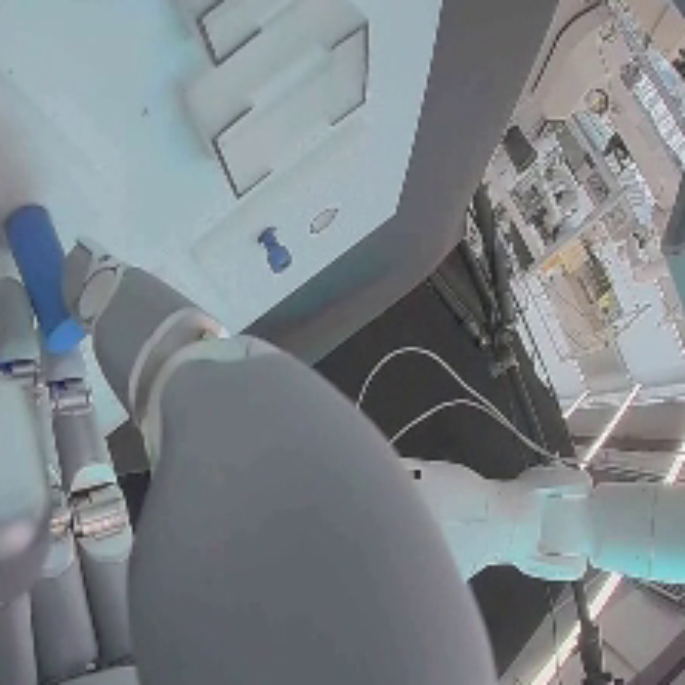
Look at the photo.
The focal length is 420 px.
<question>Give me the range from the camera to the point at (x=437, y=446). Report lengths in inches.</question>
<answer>31.0in.</answer>
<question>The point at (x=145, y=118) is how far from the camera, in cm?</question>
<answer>13.1cm.</answer>
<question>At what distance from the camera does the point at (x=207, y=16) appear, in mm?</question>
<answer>109mm.</answer>
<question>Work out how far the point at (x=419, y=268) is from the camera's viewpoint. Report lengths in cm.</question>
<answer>68.1cm.</answer>
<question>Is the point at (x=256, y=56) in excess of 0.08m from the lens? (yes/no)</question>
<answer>Yes.</answer>
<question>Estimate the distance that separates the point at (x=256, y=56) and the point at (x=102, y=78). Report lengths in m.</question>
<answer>0.051m.</answer>
